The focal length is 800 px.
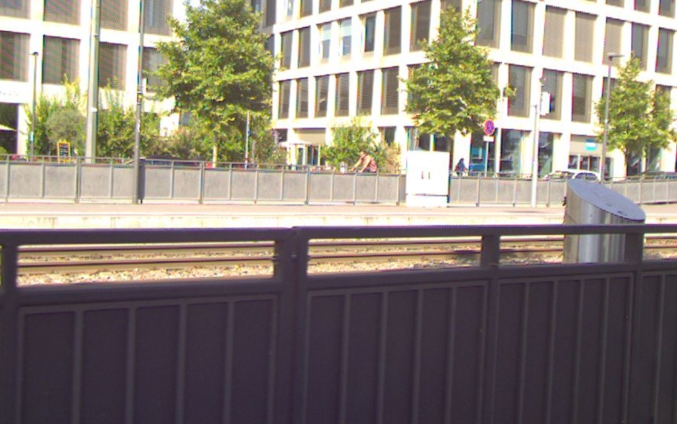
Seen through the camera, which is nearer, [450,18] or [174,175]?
[174,175]

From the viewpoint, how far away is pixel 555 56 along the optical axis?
166ft

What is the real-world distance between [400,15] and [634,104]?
1500cm

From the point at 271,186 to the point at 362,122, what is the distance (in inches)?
1403

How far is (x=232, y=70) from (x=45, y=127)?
1503 centimetres

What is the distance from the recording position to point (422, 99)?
39.1 m

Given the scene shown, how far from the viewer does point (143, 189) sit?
1747 cm

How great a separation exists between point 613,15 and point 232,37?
33.3 metres

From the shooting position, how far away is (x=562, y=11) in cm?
5080

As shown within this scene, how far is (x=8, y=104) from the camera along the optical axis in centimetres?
4688

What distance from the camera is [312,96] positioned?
60.0 metres

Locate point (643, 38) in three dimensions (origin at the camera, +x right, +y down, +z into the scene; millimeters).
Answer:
(20556, -11301, 55483)

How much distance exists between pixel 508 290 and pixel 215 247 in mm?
6871

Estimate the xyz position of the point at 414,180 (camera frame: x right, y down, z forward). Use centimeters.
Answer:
(195, -81, 2113)

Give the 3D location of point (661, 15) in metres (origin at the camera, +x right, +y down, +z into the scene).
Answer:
(22.01, -12.93, 56.10)

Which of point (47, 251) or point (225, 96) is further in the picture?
point (225, 96)

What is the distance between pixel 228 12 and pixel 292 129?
32064 mm

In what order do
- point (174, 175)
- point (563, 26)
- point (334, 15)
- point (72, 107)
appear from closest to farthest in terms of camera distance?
point (174, 175) < point (72, 107) < point (563, 26) < point (334, 15)

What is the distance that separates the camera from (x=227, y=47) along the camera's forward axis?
28702mm

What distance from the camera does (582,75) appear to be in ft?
173

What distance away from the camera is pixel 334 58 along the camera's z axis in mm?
56860

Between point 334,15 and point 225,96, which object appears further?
point 334,15

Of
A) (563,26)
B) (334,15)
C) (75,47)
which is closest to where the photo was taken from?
(75,47)
